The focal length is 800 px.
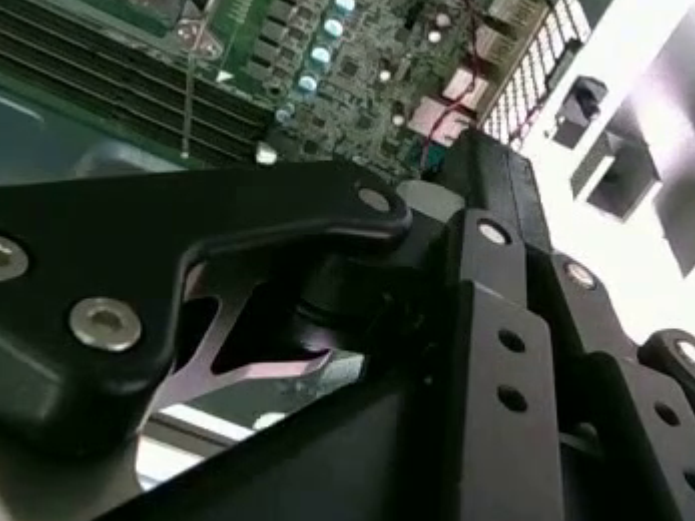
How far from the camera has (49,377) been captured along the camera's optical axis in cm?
7.2

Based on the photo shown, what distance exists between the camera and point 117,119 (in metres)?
0.38

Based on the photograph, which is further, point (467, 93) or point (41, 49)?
point (41, 49)

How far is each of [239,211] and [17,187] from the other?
0.03 metres

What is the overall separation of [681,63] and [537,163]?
0.19 metres

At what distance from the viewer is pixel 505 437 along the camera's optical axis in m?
0.08

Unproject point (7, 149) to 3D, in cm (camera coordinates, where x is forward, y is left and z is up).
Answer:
(35.5, 14.6, 4.8)

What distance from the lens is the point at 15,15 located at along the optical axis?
360mm

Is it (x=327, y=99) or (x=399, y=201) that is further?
(x=327, y=99)

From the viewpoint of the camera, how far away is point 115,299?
0.08 metres

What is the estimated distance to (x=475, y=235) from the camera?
0.12 m

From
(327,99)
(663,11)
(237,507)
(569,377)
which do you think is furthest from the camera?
(327,99)

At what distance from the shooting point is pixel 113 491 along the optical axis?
0.08 m

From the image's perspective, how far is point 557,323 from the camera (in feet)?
0.38

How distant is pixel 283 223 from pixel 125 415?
0.115 ft

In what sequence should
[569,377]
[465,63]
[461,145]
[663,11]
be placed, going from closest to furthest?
1. [569,377]
2. [461,145]
3. [663,11]
4. [465,63]

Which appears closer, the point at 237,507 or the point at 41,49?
the point at 237,507

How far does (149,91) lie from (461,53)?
0.14m

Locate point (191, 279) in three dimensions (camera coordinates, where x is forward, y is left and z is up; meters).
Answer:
(0.093, 0.018, -0.002)

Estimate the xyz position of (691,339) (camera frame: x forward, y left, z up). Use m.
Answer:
(0.122, -0.055, -0.013)

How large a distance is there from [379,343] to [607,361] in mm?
32

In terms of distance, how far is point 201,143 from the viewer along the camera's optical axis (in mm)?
384
